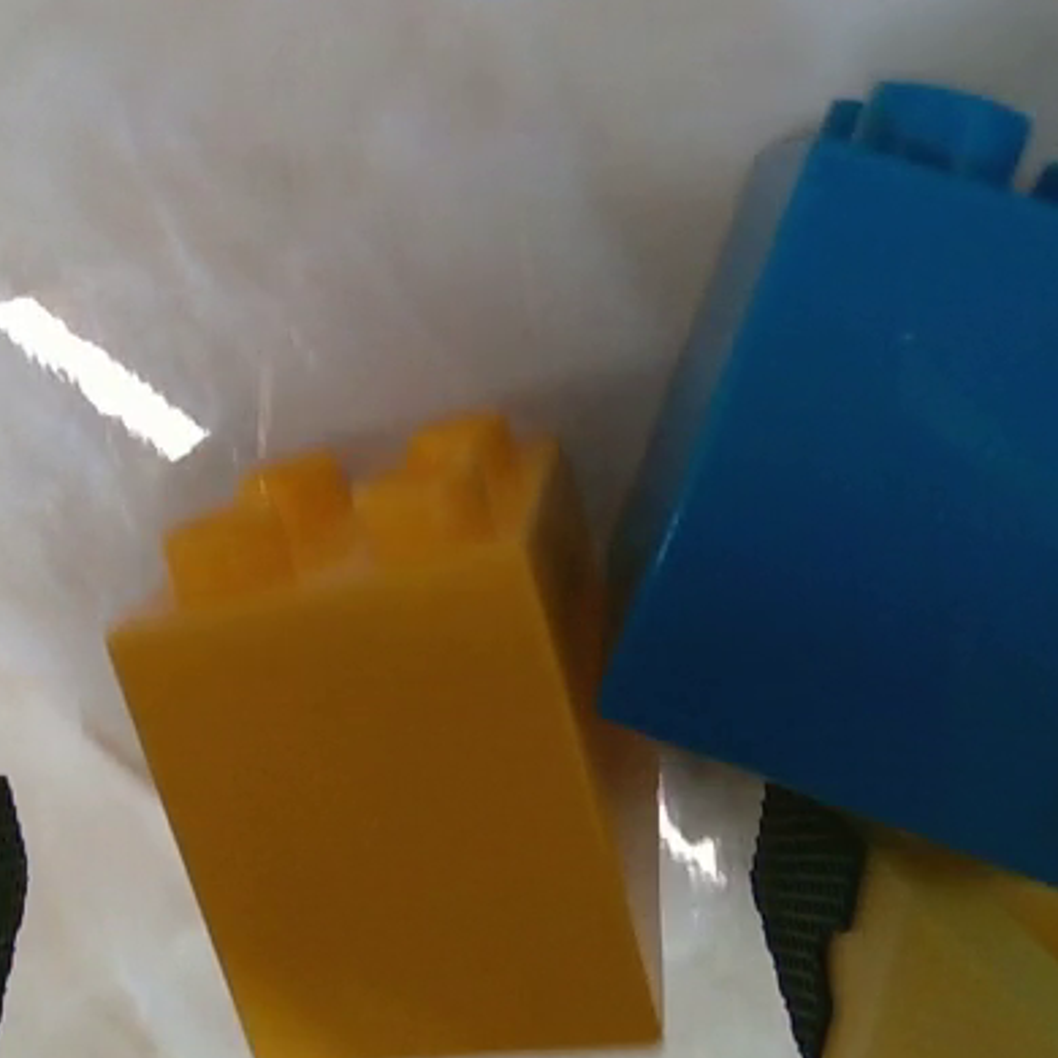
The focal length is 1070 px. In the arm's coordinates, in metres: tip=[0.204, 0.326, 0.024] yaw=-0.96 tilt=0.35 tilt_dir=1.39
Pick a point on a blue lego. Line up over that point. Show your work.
Blue lego: pixel (931, 565)
Where the gripper would land: (392, 829)
Gap right in the image ≈ 0.037 m
Gap up in the image ≈ 0.033 m
Image right, in the arm's axes = (cos(yaw), sin(yaw)) = (cos(-0.96), sin(-0.96)) = (0.574, -0.819)
Image up, in the arm's axes = (-sin(yaw), cos(yaw)) = (0.819, 0.574)
Move = gap right · image right + gap up · image up = 0.037 · (0.574, -0.819) + 0.033 · (0.819, 0.574) = (0.048, -0.011) m
New position = tip + move = (0.204, 0.326) + (0.048, -0.011) = (0.252, 0.315) m
Distance to move = √(0.048² + (-0.011)²) = 0.049 m
Lined up already (within 0.02 m)? 0.049 ≥ 0.02, so no
